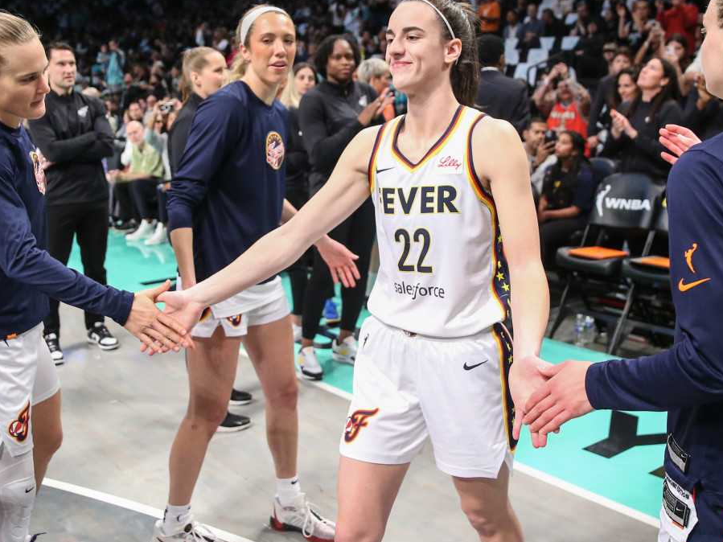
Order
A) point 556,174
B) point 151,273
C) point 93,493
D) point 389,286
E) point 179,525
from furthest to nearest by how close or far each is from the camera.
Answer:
1. point 151,273
2. point 556,174
3. point 93,493
4. point 179,525
5. point 389,286

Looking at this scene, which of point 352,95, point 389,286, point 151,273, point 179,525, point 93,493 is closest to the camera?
point 389,286

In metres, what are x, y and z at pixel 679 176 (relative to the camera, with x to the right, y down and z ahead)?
(0.54, -0.16, 1.36)

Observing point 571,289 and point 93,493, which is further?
point 571,289

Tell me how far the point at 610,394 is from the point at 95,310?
1.50 meters

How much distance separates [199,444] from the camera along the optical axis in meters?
2.85

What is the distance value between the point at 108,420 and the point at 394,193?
2800 millimetres

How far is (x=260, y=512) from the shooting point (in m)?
3.29

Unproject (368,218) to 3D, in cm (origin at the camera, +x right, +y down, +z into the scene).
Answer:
(4, -32, 485)

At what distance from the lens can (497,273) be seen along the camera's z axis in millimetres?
2133

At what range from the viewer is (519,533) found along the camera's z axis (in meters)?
2.17

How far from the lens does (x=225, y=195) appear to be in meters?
2.97

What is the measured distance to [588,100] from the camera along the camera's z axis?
7.72 metres

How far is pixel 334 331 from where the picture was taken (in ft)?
18.9

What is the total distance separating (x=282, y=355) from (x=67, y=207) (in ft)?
9.16

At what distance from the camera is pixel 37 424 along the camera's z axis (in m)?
2.66

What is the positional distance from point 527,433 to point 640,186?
2.32m

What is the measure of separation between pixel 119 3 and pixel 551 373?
27460 millimetres

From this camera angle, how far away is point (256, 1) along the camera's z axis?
68.4ft

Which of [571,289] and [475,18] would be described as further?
[571,289]

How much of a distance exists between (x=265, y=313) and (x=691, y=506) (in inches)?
70.8

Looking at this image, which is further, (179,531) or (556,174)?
(556,174)

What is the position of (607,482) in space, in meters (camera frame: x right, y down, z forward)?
(1.07, 0.93, 3.49)
